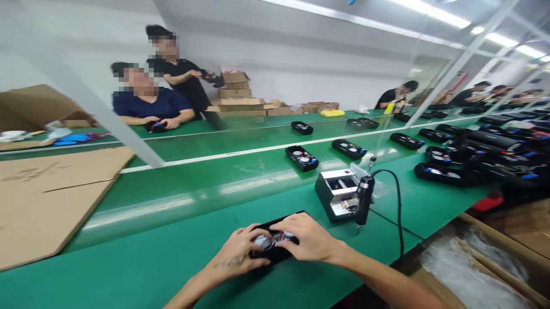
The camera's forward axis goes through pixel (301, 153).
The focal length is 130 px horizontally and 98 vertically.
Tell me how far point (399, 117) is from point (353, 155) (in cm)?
140.9

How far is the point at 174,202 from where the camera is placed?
0.455m

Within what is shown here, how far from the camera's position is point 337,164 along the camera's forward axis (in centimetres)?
83.6

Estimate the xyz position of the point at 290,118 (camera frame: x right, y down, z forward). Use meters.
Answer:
(-0.116, -0.485, 1.394)

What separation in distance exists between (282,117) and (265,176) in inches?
38.86

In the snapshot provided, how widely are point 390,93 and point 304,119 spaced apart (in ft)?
5.886

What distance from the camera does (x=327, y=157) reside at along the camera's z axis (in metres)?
0.869

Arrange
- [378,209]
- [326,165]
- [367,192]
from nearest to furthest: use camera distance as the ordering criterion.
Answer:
1. [367,192]
2. [378,209]
3. [326,165]

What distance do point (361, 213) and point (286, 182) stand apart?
32.0 cm

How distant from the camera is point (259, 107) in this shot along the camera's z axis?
1.107m

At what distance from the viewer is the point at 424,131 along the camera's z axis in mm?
1275

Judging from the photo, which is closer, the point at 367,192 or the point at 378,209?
the point at 367,192

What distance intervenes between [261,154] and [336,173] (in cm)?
47.3

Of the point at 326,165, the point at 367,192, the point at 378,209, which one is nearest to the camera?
the point at 367,192

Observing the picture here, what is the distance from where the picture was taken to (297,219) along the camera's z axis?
0.328 meters

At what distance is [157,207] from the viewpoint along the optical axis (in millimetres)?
437

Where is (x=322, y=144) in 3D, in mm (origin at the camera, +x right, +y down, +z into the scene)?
(134, -85, 892)

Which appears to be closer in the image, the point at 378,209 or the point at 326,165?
the point at 378,209

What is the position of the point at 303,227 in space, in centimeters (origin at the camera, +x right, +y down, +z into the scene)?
(0.2, 21.1, 29.4)

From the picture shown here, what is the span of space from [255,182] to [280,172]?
0.464ft

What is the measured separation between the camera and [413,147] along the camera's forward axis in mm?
1004

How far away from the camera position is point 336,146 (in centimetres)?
91.0
